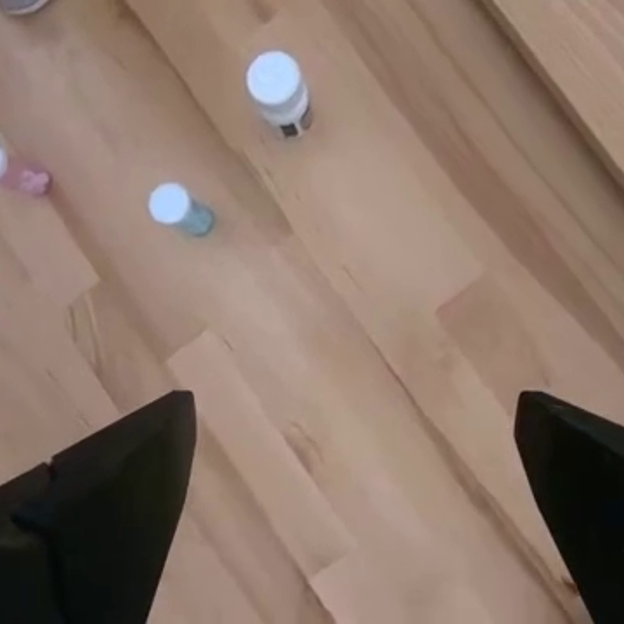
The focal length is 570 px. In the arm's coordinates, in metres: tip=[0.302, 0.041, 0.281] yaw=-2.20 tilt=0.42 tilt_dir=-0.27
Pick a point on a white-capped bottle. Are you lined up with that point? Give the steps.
White-capped bottle: at (276, 85)
Where the gripper would land: (387, 356)
Offset right in the image ≈ -0.065 m
Offset up in the image ≈ 0.166 m
Image right, in the arm's axes = (cos(yaw), sin(yaw)) = (cos(-2.20), sin(-2.20)) = (-0.589, -0.808)
Image up, in the arm's axes = (-sin(yaw), cos(yaw)) = (0.808, -0.589)
Move = offset right × image right + offset up × image up = -0.065 × (-0.589, -0.808) + 0.166 × (0.808, -0.589) = (0.172, -0.045) m
New position = tip + move = (0.302, 0.041) + (0.172, -0.045) = (0.474, -0.004) m
Distance to move = √(0.172² + (-0.045)²) = 0.178 m
Lined up (within 0.02 m)? 0.178 ≥ 0.02, so no
